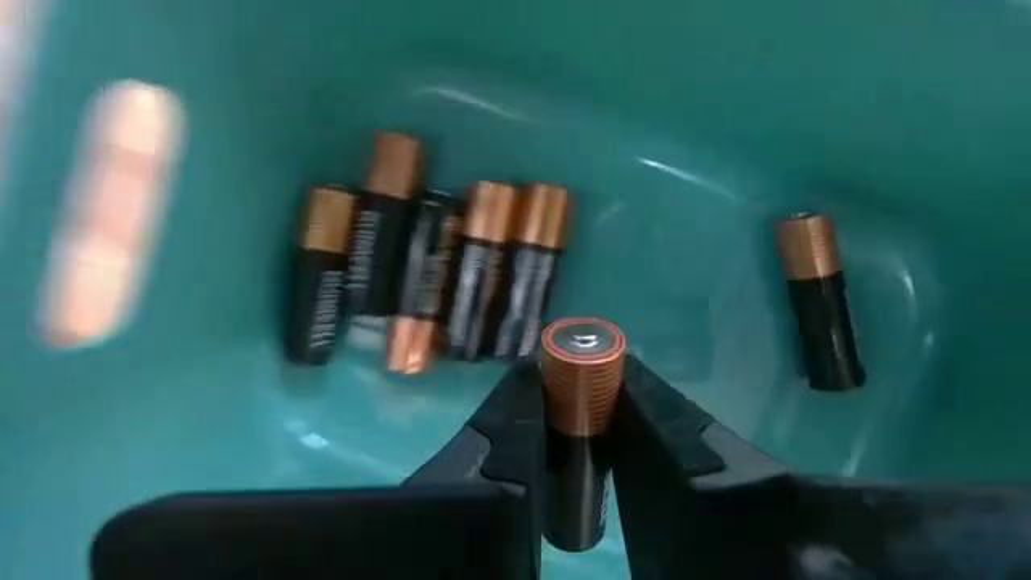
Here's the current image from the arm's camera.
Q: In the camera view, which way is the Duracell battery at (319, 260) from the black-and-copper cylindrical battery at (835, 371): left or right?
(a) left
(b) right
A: (a)
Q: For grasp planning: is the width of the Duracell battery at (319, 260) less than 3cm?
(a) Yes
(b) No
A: (a)
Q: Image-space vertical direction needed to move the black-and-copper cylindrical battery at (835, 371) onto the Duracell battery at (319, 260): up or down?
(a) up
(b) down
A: (a)
